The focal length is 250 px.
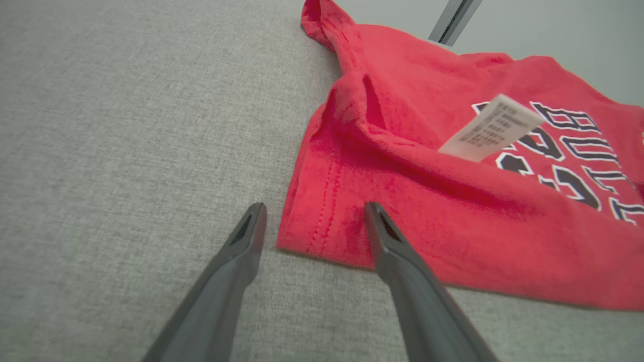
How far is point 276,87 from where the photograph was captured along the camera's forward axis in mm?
160

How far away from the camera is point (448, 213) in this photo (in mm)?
120

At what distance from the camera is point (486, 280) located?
0.373ft

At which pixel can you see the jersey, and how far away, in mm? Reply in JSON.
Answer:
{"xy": [453, 227], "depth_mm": 118}

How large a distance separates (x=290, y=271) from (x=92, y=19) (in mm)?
236

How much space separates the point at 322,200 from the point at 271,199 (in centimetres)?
2.4

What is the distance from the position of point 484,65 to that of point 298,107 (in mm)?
204

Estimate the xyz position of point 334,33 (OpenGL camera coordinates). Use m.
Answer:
(0.009, 0.116, -0.178)

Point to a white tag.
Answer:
(490,130)

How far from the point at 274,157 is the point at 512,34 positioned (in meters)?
0.739

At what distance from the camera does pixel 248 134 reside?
0.434 feet

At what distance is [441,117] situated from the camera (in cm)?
17.4

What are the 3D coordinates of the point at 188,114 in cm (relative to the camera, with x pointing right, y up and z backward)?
(-7.2, 4.2, -13.2)

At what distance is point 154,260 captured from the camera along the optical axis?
9.2 centimetres

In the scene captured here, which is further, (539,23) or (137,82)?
(539,23)

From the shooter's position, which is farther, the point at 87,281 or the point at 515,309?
the point at 515,309

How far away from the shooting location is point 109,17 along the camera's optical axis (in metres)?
0.175

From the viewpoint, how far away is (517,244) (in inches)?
4.66

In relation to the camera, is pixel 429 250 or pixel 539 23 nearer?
pixel 429 250
